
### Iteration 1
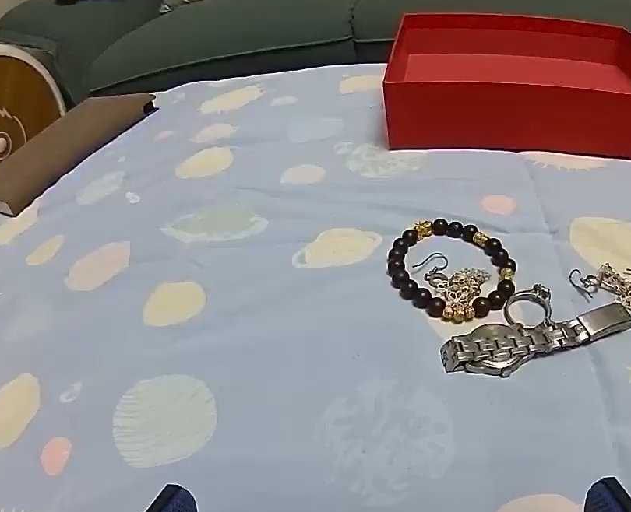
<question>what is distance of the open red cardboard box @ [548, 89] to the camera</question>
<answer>26.6 centimeters.</answer>
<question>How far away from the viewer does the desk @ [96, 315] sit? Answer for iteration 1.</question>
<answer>24.8 centimeters.</answer>
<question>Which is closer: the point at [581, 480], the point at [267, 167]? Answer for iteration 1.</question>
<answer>The point at [581, 480].</answer>

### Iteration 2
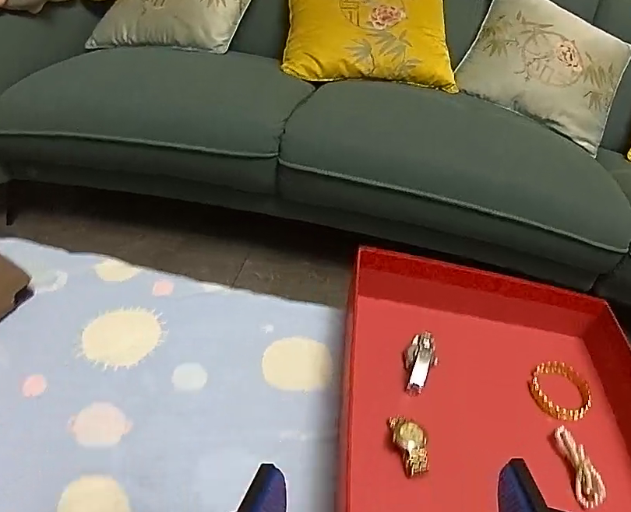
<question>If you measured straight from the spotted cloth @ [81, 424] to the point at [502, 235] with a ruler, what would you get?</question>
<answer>77.0 centimeters.</answer>
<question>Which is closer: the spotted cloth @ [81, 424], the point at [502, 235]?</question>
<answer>The spotted cloth @ [81, 424].</answer>
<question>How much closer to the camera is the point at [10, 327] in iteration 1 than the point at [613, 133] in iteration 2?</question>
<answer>88.7 centimeters.</answer>
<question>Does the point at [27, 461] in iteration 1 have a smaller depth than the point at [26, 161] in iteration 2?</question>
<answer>Yes.</answer>

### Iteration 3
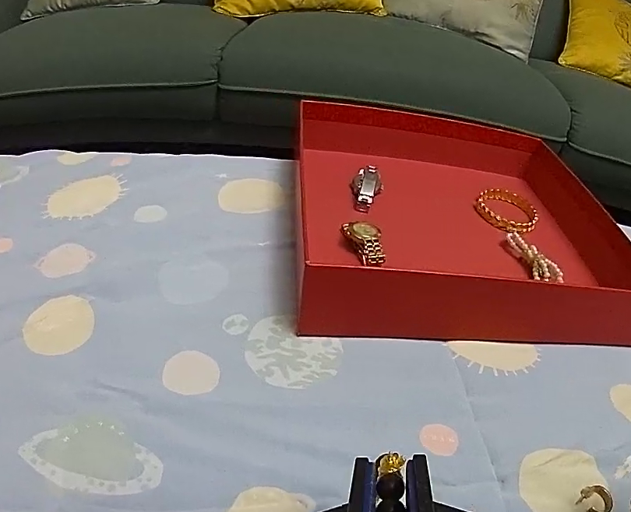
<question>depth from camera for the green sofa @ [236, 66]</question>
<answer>85.1 centimeters.</answer>
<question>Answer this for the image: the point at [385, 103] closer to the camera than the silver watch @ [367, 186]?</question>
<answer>No.</answer>
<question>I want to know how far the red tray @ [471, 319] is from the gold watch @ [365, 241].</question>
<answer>8.8 centimeters.</answer>

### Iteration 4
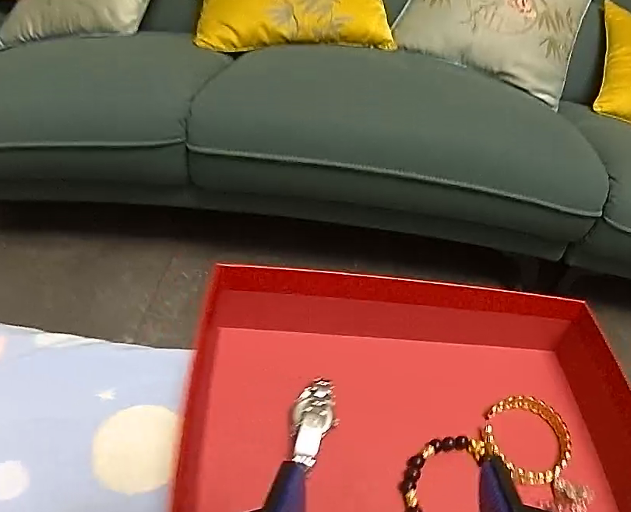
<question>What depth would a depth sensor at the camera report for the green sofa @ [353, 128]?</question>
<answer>71.0 centimeters.</answer>
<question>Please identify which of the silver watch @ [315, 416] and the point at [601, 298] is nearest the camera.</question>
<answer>The silver watch @ [315, 416].</answer>
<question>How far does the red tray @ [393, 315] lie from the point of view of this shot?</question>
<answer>29.1 centimeters.</answer>

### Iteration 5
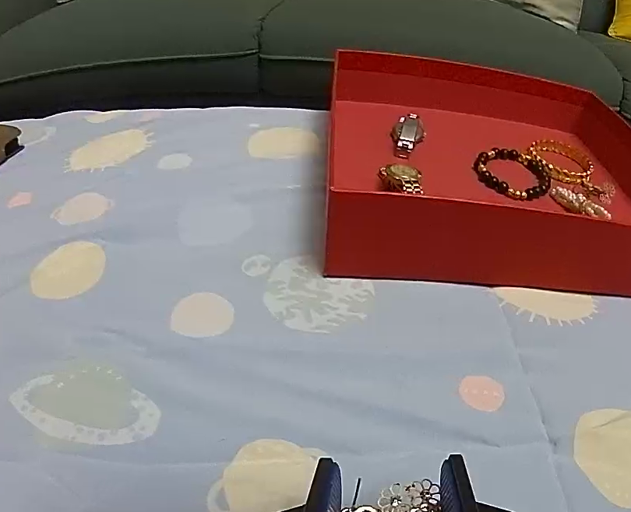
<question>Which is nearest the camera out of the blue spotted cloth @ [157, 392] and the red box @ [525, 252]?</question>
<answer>The blue spotted cloth.</answer>
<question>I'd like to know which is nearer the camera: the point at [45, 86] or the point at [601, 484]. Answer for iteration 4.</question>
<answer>The point at [601, 484].</answer>
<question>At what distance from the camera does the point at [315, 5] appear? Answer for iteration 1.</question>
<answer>97.2 centimeters.</answer>
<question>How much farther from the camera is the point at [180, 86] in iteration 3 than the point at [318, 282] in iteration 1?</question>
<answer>62.0 centimeters.</answer>
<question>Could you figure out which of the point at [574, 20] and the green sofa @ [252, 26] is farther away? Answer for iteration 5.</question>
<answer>The point at [574, 20].</answer>
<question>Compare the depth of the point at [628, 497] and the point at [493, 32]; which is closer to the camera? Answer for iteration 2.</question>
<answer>The point at [628, 497].</answer>
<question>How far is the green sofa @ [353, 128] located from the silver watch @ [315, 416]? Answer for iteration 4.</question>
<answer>55.3 centimeters.</answer>
